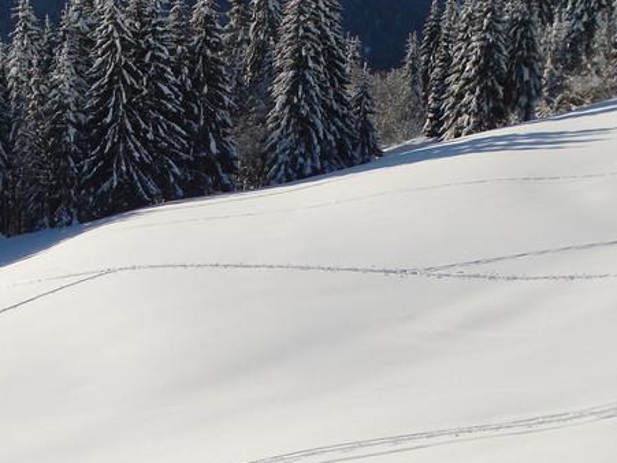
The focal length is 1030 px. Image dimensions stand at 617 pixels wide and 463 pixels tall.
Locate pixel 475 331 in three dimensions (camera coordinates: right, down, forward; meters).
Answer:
(3.93, 2.38, 24.71)

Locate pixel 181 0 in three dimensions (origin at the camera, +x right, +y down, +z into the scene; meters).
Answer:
(-6.93, -12.47, 56.05)

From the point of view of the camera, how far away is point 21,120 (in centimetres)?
5352

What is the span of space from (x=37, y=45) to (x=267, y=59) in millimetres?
13712

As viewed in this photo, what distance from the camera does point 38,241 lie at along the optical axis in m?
42.3

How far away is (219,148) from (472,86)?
1640 centimetres

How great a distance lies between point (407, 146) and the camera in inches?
2803

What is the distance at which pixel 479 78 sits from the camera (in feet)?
203

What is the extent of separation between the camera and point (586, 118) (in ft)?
155

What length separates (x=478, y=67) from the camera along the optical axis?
61.6 m

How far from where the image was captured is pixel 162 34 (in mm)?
51201

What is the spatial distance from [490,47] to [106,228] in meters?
30.9

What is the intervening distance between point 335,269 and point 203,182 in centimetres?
2685

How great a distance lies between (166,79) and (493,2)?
2064 cm

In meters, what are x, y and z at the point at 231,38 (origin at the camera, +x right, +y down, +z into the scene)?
(-4.76, -11.78, 63.65)

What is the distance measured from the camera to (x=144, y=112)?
51.2 meters

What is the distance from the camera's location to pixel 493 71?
203ft
